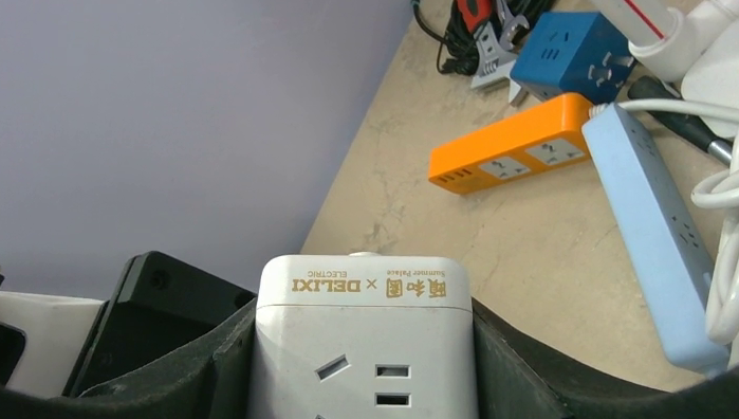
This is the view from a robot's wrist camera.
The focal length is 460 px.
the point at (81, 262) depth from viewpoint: 25.6 inches.
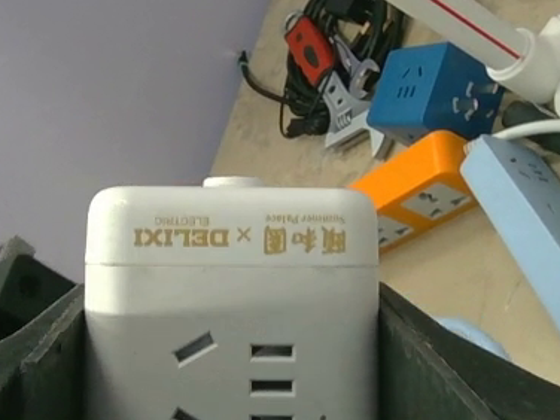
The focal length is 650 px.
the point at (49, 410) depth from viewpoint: 3.8 inches.
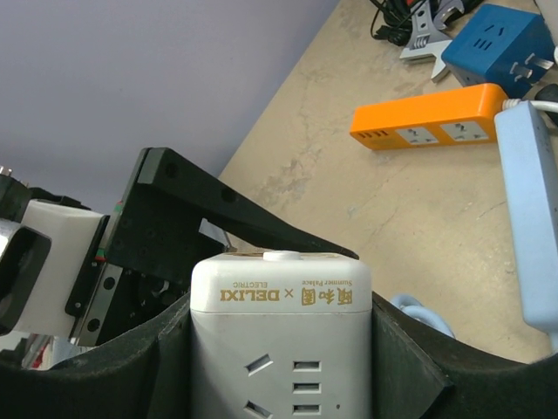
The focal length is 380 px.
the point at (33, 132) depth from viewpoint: 24.2 inches.
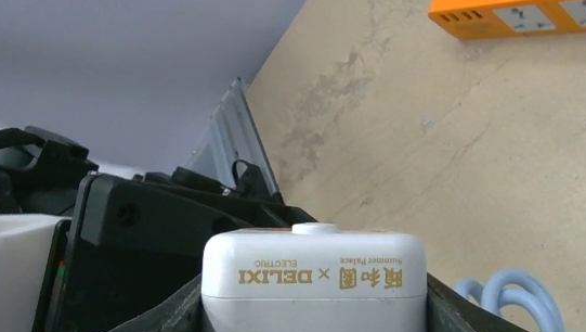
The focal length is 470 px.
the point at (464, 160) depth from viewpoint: 13.9 inches.
